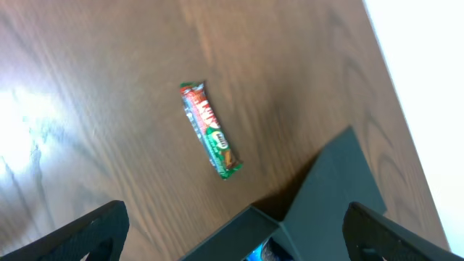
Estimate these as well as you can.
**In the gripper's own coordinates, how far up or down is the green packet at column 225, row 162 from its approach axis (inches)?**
down 4.1

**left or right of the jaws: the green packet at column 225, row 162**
left

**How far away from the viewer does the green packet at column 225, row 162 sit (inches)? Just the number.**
12.4

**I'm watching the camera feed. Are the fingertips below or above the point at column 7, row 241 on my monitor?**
above

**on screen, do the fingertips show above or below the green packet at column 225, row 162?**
below

